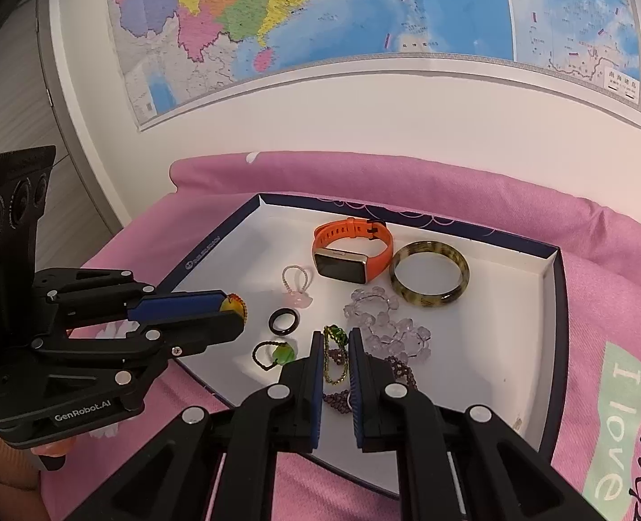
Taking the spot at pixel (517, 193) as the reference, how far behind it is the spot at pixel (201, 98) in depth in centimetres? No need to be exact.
17
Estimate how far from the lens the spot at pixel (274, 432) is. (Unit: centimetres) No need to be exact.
7
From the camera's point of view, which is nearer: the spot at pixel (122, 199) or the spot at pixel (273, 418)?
spot at pixel (273, 418)
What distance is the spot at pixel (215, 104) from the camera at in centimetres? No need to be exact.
36
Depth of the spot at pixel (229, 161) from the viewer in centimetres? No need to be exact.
41
